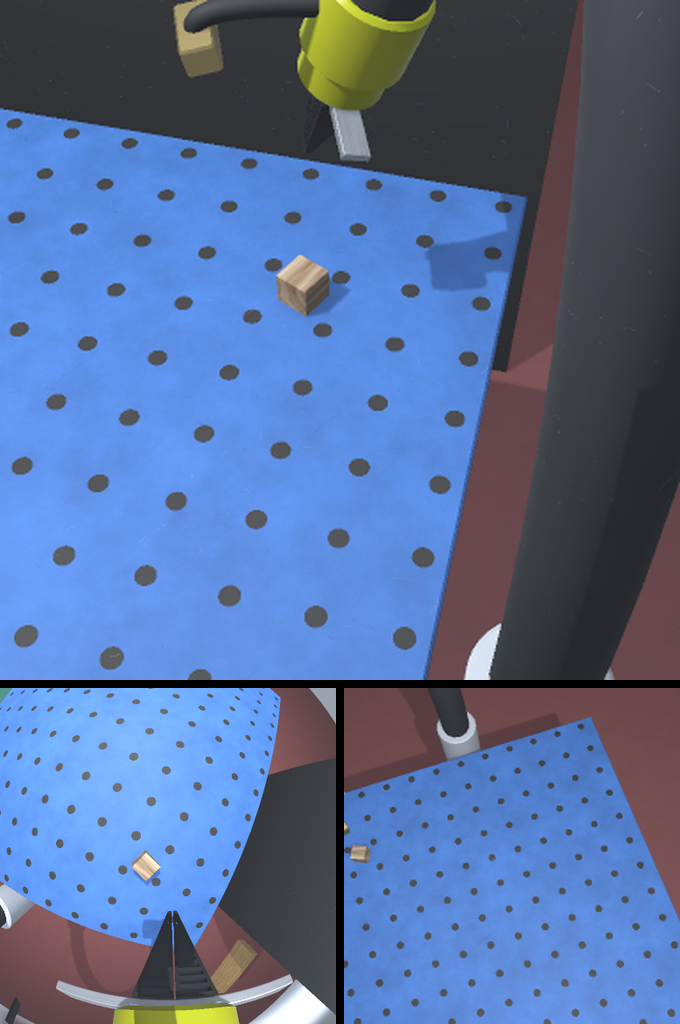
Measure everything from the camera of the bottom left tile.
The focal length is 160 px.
How far are the tips of the gripper jaws from the cube (metres)? Number only.
=> 0.114
